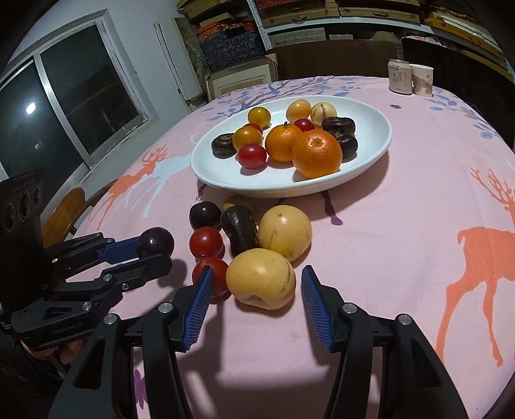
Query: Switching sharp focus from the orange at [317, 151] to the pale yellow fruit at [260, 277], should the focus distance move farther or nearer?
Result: Nearer
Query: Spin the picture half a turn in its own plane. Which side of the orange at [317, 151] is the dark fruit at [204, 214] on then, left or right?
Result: Right
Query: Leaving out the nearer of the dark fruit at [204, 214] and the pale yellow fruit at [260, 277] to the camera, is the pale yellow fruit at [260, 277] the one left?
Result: No
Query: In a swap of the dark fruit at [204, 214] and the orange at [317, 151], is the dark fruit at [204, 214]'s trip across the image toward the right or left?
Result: Right
